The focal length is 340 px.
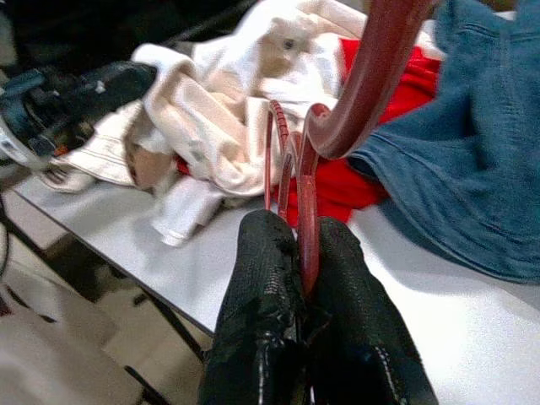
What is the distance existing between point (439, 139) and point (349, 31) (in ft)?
0.486

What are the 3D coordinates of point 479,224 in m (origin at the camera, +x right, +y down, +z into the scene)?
(0.141, 0.018, 0.229)

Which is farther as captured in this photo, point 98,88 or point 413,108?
point 413,108

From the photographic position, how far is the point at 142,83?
0.262m

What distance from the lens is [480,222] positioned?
0.228 meters

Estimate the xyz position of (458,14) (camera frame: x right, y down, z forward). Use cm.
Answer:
(21.4, -21.0, 38.7)

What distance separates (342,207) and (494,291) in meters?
0.131

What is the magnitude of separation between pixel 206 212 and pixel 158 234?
0.074 m

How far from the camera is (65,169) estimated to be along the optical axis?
1.594ft

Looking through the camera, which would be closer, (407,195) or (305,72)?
(407,195)

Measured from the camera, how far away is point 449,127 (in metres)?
0.309

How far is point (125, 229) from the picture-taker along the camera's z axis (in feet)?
1.280

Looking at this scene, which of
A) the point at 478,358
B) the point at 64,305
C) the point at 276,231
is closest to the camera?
the point at 276,231

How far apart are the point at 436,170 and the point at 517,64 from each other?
0.129 meters

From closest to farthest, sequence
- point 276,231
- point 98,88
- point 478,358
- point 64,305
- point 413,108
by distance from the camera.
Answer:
point 276,231 < point 478,358 < point 98,88 < point 413,108 < point 64,305

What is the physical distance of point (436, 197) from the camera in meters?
0.231

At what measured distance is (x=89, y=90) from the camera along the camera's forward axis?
0.253m

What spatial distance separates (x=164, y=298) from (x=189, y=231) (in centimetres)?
6.6

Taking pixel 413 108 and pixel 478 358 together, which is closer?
pixel 478 358

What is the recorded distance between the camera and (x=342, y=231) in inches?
3.22

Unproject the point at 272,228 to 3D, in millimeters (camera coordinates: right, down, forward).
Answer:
(0, 7, 78)

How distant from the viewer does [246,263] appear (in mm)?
67
